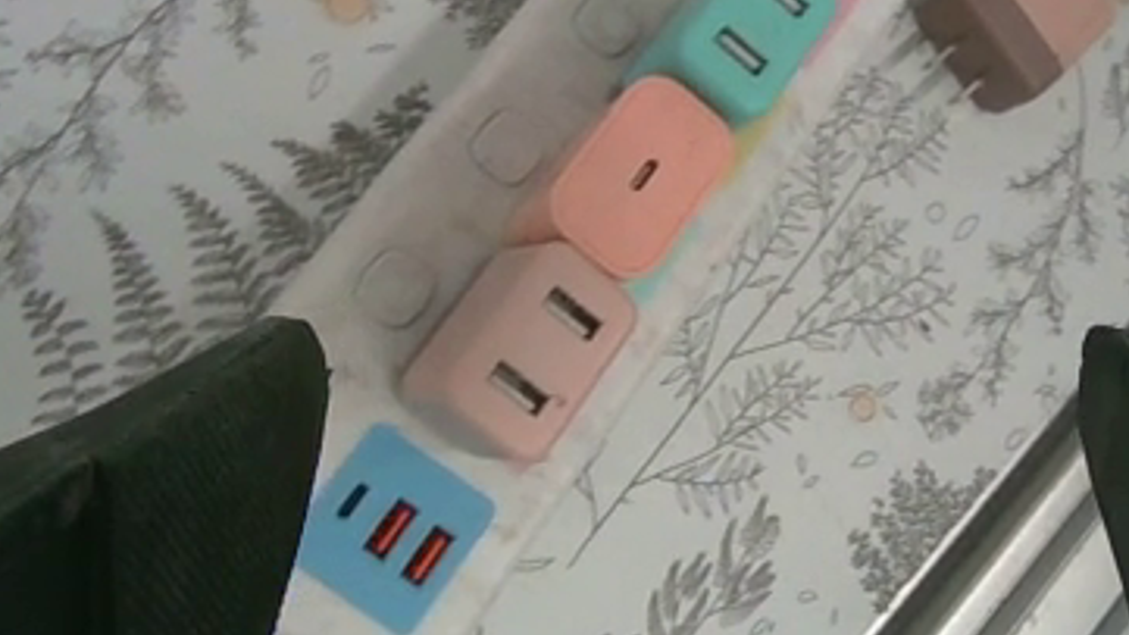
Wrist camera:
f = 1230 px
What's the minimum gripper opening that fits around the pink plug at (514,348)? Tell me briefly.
Around 1.6 inches across.
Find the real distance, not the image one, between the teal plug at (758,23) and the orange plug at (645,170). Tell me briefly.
I get 1.6 inches.
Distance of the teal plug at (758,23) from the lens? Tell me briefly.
Estimated at 10.5 inches.
